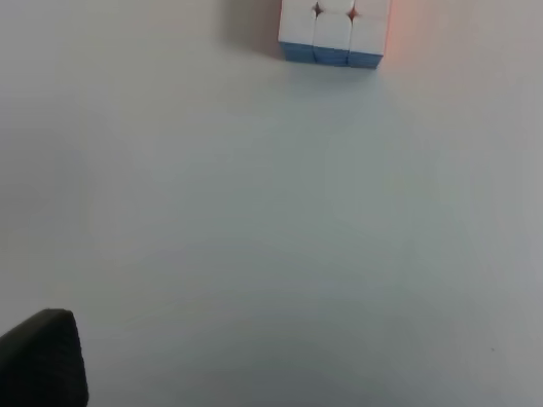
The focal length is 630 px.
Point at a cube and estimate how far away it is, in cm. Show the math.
Location: (334, 9)
Endpoints: (281, 1), (389, 11)
Size in the image = √((389 - 281)² + (11 - 1)²) = 108 px
True size ≈ 5.5 cm
Distance from the camera = focal length × true size / size in the image = 630 × 5.5 / 108 = 32.1 cm
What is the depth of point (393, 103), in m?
0.378
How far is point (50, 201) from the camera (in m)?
0.382
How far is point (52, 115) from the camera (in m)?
0.379
